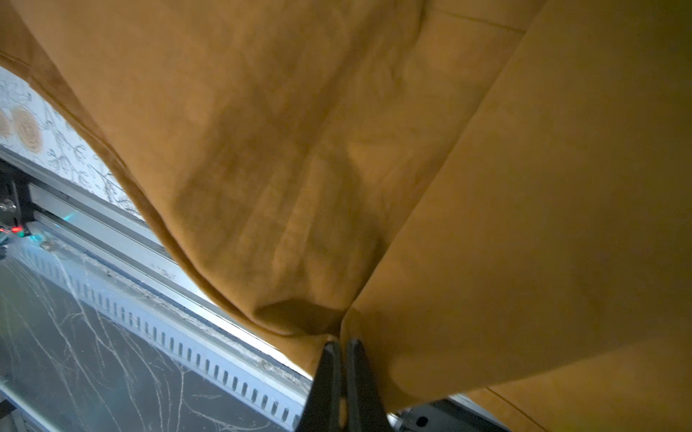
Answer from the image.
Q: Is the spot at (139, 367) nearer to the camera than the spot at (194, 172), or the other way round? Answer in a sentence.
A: When the spot at (194, 172) and the spot at (139, 367) are compared by distance to the camera, the closer is the spot at (194, 172).
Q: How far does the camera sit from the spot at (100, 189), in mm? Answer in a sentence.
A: In camera coordinates, the spot at (100, 189) has a depth of 222 mm.
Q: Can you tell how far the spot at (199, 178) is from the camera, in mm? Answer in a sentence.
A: The depth of the spot at (199, 178) is 95 mm.
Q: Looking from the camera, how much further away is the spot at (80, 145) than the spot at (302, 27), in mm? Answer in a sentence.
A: Relative to the camera, the spot at (80, 145) is deeper than the spot at (302, 27) by 122 mm.
